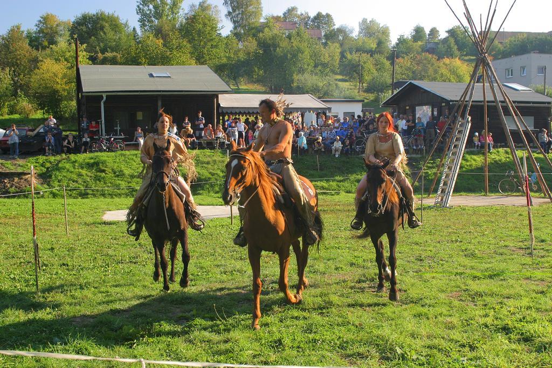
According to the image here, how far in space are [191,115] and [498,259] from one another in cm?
2787

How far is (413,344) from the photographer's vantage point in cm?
630

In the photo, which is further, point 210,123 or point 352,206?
point 210,123

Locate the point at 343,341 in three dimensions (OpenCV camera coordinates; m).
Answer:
(0.81, 1.89, 6.47)

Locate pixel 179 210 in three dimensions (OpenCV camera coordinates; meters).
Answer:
(-1.60, 0.45, 8.90)

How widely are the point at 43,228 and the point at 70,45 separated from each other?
2353 inches

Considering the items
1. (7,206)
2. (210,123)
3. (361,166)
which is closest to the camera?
(7,206)

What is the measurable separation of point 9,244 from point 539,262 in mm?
11835

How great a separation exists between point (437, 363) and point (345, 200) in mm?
16757

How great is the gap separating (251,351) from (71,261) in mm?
6377

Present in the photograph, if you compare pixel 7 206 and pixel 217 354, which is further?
pixel 7 206

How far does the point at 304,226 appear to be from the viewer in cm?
818

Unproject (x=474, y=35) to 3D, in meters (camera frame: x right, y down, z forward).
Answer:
(7.71, -5.79, 20.98)

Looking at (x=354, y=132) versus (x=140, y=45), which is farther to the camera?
(x=140, y=45)

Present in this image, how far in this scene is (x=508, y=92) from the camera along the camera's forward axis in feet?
126

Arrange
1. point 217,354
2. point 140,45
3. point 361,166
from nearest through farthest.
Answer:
point 217,354
point 361,166
point 140,45

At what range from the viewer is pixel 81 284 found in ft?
30.6

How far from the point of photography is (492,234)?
46.0ft

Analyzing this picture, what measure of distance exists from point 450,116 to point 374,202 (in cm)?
1559

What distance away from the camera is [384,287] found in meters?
8.77

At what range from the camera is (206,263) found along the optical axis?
10836 mm

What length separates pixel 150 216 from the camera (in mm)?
8703

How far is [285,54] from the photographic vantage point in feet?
246
